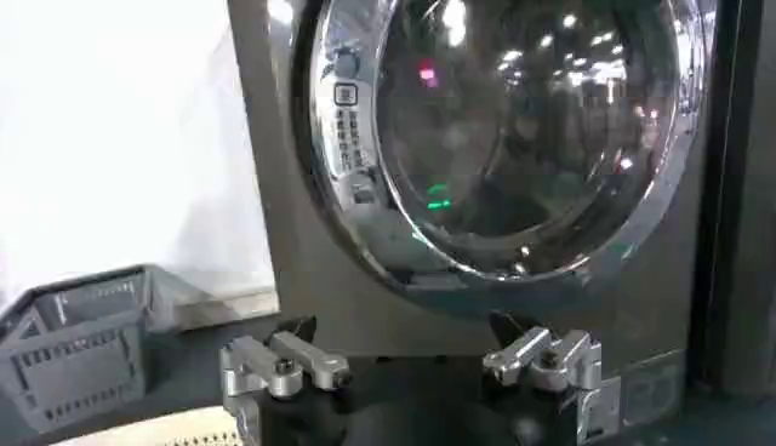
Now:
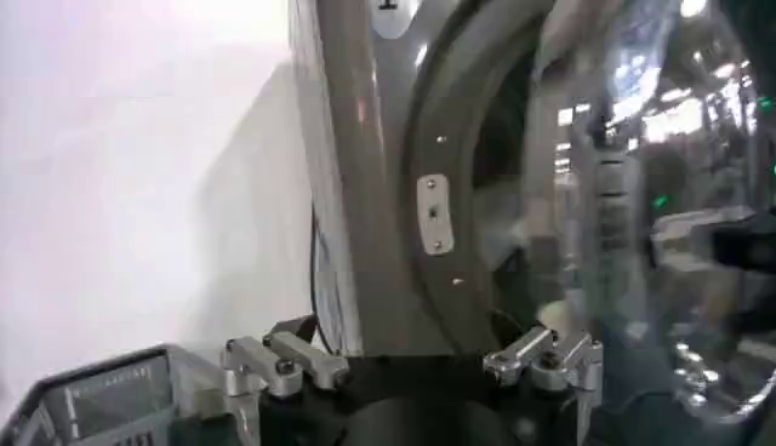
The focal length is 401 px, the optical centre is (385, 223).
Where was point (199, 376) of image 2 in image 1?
[176, 293]
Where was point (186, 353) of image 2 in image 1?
[164, 272]
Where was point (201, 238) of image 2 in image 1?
[176, 166]
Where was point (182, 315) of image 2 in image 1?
[159, 238]
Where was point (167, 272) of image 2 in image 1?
[144, 197]
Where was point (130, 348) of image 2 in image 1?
[112, 265]
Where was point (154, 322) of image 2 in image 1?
[134, 243]
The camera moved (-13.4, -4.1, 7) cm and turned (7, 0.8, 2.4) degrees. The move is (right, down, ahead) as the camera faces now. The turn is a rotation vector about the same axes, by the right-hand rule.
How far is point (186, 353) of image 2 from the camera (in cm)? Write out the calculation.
In image 1: (164, 272)
Lens distortion: small
Without the rotation = (164, 272) rotated by (-7, -0.8, -2.4) degrees = (154, 333)
Disparity in x = 154 − 186 = -32 px
Pixels from centre = 154 − 385 = -231 px
Depth = (focal length × move right − pixels from centre × move ahead) / disparity = (401 × (-13.4) − (-231) × 7) / (-32) = (-5373.4 − (-1617)) / (-32) = -3756.4 / (-32) = 117.4 cm
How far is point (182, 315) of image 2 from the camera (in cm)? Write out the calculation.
In image 1: (159, 238)
Lens distortion: small
Without the rotation = (159, 238) rotated by (-7, -0.8, -2.4) degrees = (150, 298)
Disparity in x = 150 − 182 = -32 px
Pixels from centre = 150 − 385 = -235 px
Depth = (focal length × move right − pixels from centre × move ahead) / disparity = (401 × (-13.4) − (-235) × 7) / (-32) = (-5373.4 − (-1645)) / (-32) = -3728.4 / (-32) = 116.5 cm
